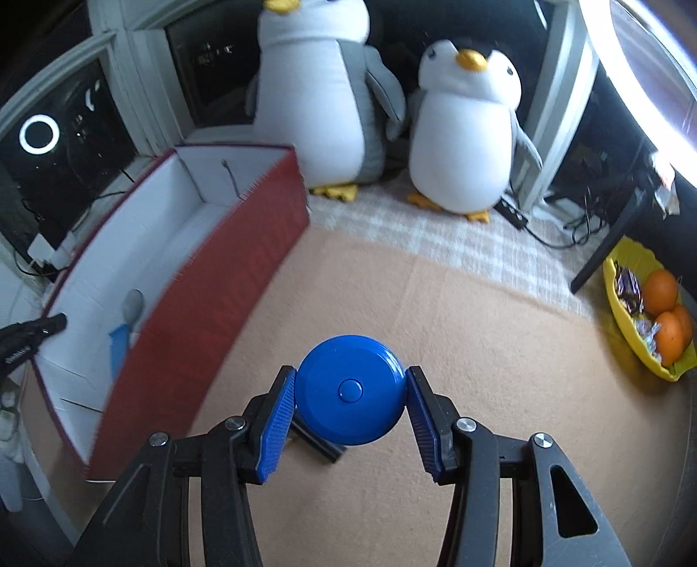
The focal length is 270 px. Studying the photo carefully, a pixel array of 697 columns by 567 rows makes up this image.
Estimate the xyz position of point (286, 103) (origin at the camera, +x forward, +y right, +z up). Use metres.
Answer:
(0.226, -0.068, 0.215)

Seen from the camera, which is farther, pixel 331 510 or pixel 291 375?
pixel 331 510

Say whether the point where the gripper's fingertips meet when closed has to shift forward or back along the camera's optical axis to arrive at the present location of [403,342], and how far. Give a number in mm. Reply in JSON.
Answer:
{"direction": "forward", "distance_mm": 100}

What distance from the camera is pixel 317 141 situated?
0.25 meters

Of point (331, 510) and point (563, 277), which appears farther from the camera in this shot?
point (563, 277)

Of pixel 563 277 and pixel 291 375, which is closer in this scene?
pixel 291 375

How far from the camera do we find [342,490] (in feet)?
0.56

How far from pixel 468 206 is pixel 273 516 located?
365 mm

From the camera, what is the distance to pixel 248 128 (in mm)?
411

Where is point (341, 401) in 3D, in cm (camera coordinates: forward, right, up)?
(10.4, -0.3, -4.0)

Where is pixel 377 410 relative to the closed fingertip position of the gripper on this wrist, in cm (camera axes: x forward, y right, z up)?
(-2.6, 1.0, -0.7)

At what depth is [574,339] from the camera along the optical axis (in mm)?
218

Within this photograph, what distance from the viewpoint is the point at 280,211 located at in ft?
0.75

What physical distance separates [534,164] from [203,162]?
1.267 feet

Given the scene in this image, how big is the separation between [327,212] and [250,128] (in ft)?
0.97

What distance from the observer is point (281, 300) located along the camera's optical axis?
252 mm

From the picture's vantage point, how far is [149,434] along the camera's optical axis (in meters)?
0.14

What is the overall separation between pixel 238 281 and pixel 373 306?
122mm

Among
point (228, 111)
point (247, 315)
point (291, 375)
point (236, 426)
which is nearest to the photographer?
point (236, 426)

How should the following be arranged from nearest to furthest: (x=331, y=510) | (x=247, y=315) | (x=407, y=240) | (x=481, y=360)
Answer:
1. (x=331, y=510)
2. (x=481, y=360)
3. (x=247, y=315)
4. (x=407, y=240)

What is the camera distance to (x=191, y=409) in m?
0.19

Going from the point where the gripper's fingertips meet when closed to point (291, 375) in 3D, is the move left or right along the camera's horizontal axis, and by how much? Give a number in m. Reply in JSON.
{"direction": "left", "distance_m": 0.025}

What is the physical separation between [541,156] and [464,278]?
20.4 centimetres

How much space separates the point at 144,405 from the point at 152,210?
247 millimetres

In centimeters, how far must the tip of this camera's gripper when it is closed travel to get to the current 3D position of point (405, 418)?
9.8

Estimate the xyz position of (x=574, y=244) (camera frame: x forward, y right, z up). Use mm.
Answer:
(244, 282, 74)

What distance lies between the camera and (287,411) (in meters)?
0.10
